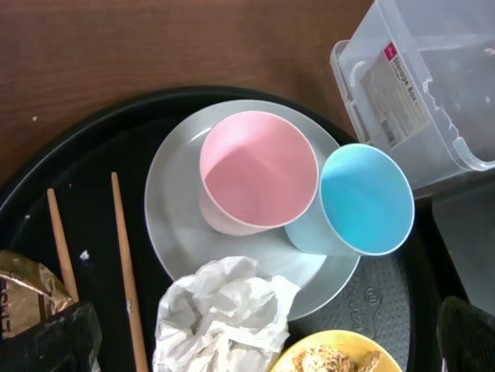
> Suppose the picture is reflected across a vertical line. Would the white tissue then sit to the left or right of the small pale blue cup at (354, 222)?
right
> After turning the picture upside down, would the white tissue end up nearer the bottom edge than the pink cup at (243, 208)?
no
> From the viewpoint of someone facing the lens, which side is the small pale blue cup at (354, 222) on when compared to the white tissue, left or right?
left
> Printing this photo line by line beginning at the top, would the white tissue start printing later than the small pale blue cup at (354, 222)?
yes
